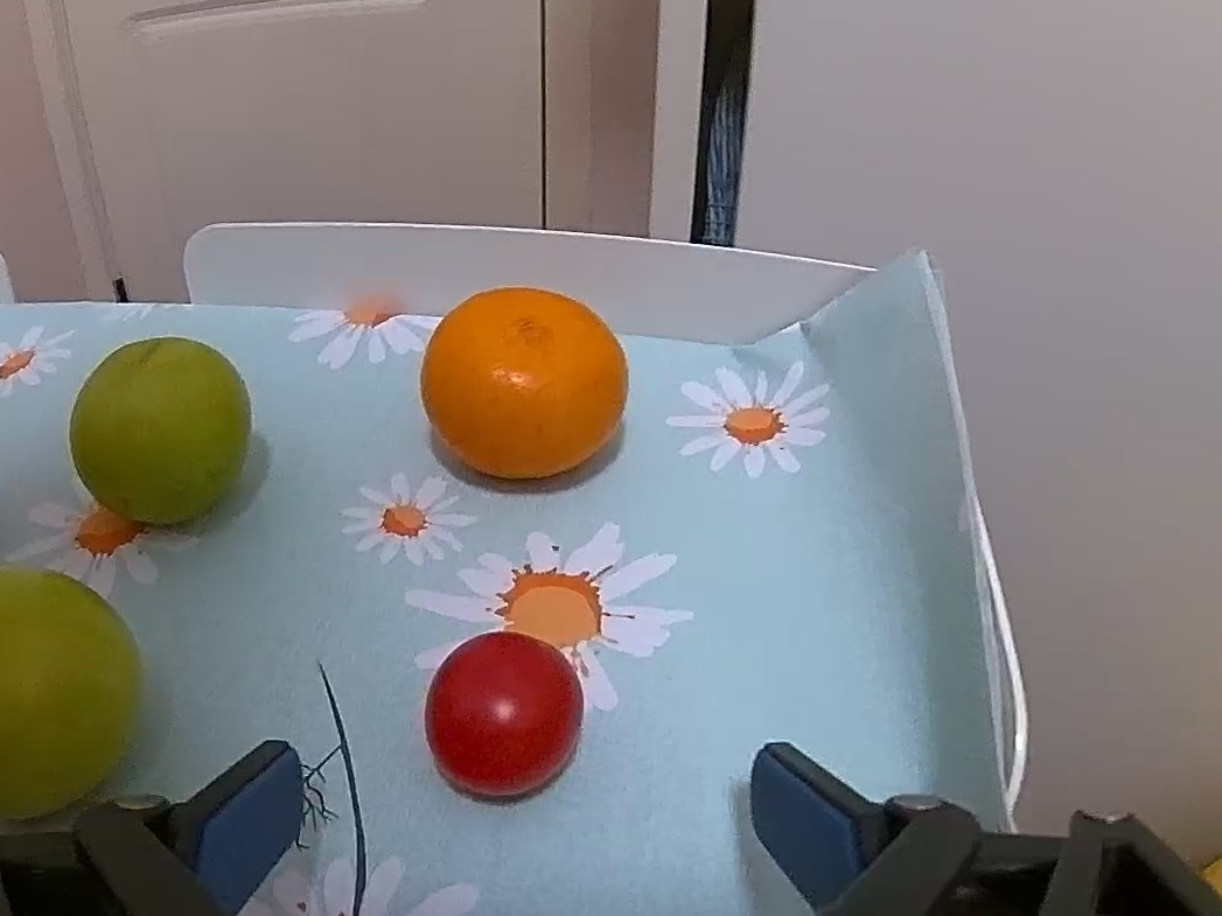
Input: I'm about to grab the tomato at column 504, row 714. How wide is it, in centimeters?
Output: 3.2
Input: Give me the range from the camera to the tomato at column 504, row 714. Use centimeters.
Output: 16.4
